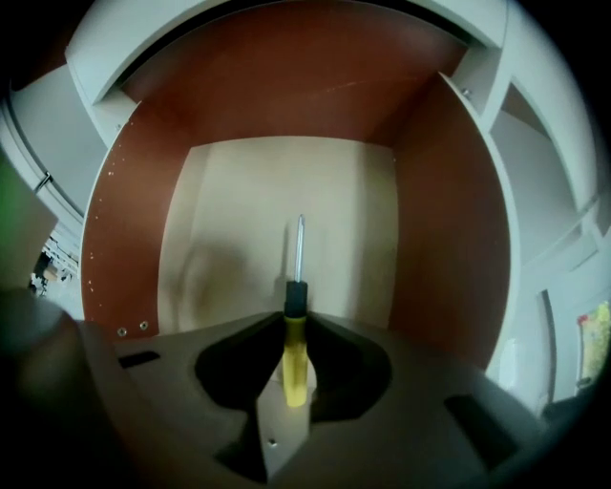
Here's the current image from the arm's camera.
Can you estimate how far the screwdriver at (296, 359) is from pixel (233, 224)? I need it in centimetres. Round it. 14 centimetres
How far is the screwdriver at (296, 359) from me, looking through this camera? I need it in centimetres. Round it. 10 centimetres
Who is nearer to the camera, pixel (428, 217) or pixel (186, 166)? pixel (428, 217)
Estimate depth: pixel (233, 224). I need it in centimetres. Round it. 14 centimetres
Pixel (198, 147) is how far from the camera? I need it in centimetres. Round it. 16 centimetres
